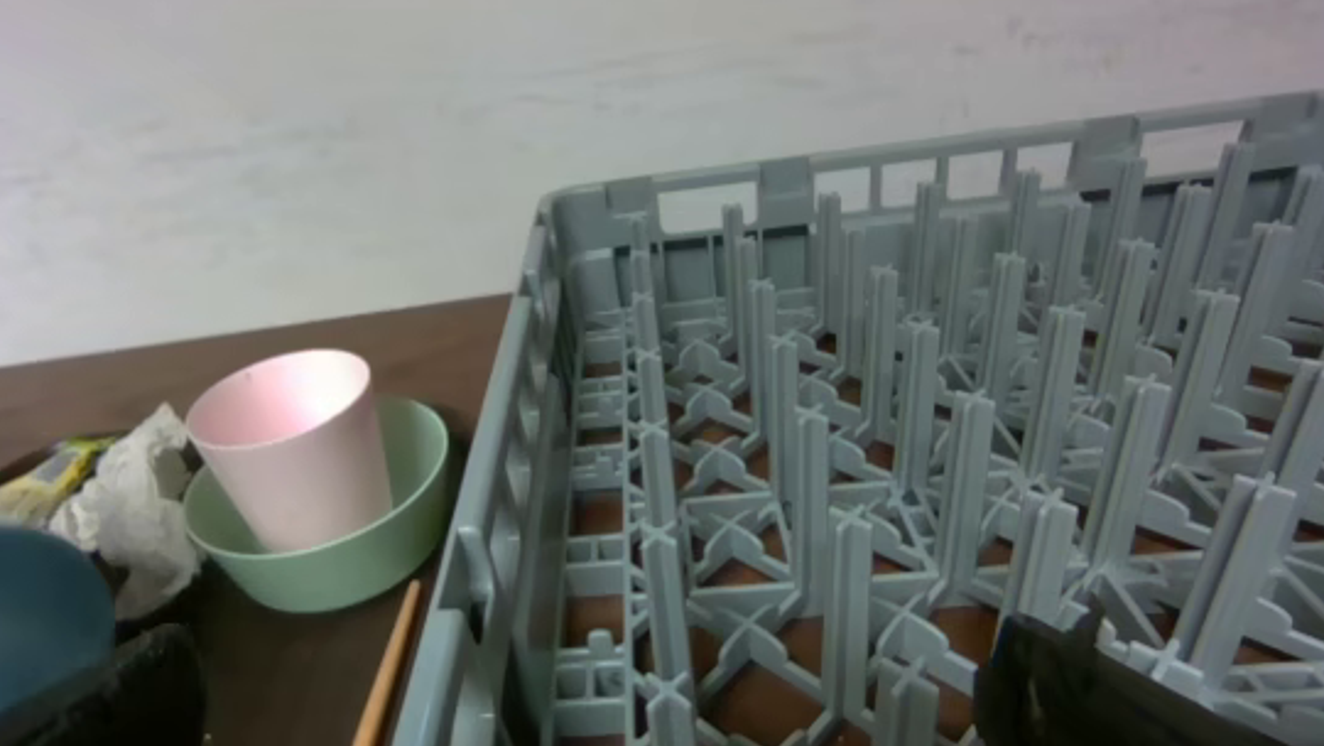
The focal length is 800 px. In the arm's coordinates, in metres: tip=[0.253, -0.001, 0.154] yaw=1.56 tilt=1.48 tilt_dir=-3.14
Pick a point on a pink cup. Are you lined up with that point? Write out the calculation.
Pink cup: pixel (317, 467)
Going straight down, the gripper lands: below the image
Error right in the image ≈ -0.117 m
Error up in the image ≈ 0.189 m
Image right, in the arm's axes = (cos(yaw), sin(yaw)) = (cos(1.56), sin(1.56)) = (0.011, 1.000)
Image up, in the arm's axes = (-sin(yaw), cos(yaw)) = (-1.000, 0.011)
Move = error right × image right + error up × image up = -0.117 × (0.011, 1.000) + 0.189 × (-1.000, 0.011) = (-0.190, -0.115) m
Goal = tip + move = (0.253, -0.001) + (-0.190, -0.115) = (0.063, -0.116) m
Distance to move = √((-0.190)² + (-0.115)²) = 0.222 m
Lined up (within 0.02 m)? 0.222 ≥ 0.02, so no
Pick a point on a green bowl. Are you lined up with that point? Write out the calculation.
Green bowl: pixel (322, 577)
Going straight down, the gripper lands: below the image
Error right in the image ≈ -0.125 m
Error up in the image ≈ 0.174 m
Image right, in the arm's axes = (cos(yaw), sin(yaw)) = (cos(1.56), sin(1.56)) = (0.011, 1.000)
Image up, in the arm's axes = (-sin(yaw), cos(yaw)) = (-1.000, 0.011)
Move = error right × image right + error up × image up = -0.125 × (0.011, 1.000) + 0.174 × (-1.000, 0.011) = (-0.175, -0.123) m
Goal = tip + move = (0.253, -0.001) + (-0.175, -0.123) = (0.078, -0.124) m
Distance to move = √((-0.175)² + (-0.123)²) = 0.214 m
Lined up (within 0.02 m)? 0.214 ≥ 0.02, so no
